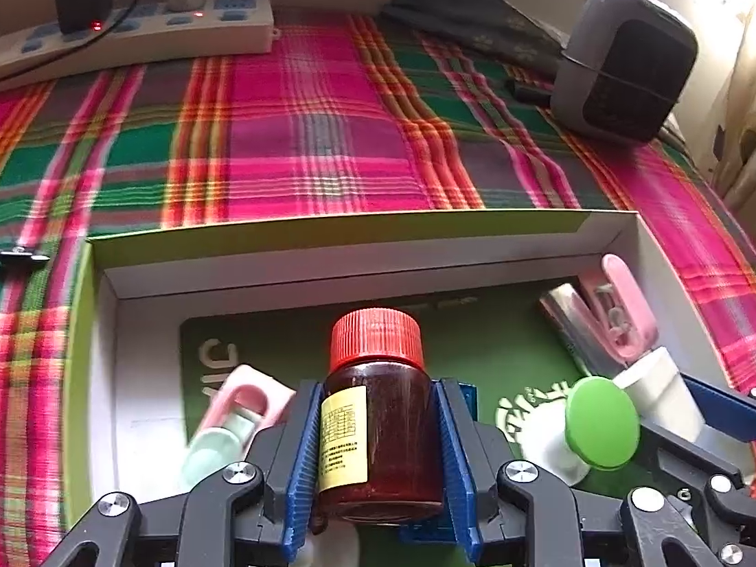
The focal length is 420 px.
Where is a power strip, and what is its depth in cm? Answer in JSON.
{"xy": [230, 25], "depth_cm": 24.9}
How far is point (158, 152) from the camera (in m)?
0.190
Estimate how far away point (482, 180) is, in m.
0.231
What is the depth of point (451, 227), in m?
0.158
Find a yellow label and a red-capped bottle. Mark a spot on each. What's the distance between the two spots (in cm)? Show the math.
Yellow label: pixel (344, 465), depth ≈ 9.1 cm
Red-capped bottle: pixel (378, 421), depth ≈ 9.7 cm
Difference in the image plane ≈ 1.2 cm
Depth difference = 9.7 - 9.1 = 0.6 cm
Distance = sqrt(difference in the image plane^2 + depth difference^2) = sqrt(1.2^2 + 0.6^2) = 1.3 cm
